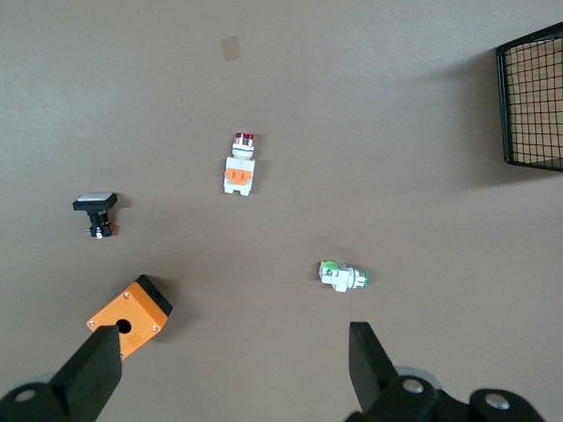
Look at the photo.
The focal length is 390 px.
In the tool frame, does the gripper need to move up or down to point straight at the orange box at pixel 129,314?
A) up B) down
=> B
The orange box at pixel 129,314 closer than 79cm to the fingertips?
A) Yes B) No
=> A
